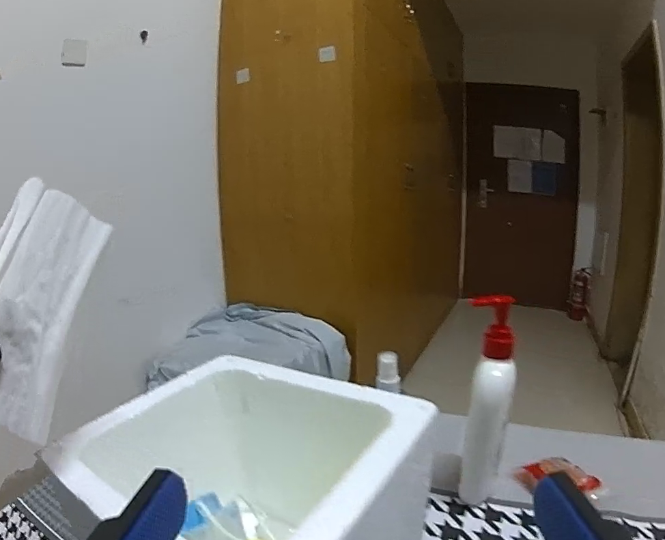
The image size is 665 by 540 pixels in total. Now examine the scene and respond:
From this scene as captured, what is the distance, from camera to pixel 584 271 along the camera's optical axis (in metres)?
3.216

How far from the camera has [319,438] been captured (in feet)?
0.872

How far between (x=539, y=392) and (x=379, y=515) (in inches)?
87.72

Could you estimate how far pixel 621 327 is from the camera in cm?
226.1

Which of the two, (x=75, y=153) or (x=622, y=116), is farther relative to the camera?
(x=622, y=116)

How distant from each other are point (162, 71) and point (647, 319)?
91.62 inches

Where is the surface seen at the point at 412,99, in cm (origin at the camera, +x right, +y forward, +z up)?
(38.6, 200.0, 89.0)

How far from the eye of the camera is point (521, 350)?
8.526ft

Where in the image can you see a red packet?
(549, 466)

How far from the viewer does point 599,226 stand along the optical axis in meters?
2.918

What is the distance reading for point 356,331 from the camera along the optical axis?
154.1 centimetres

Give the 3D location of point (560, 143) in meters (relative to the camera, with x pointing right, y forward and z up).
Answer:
(1.964, 3.208, 1.219)

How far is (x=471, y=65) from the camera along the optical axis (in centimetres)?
343.0

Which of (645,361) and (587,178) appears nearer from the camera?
(645,361)

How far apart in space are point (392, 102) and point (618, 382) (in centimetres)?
200.1

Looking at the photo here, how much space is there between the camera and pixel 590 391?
197.3 centimetres

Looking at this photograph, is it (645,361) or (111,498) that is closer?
(111,498)

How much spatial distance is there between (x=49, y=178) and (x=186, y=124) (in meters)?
0.603

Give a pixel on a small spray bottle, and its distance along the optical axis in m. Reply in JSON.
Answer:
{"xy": [388, 370], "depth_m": 0.393}
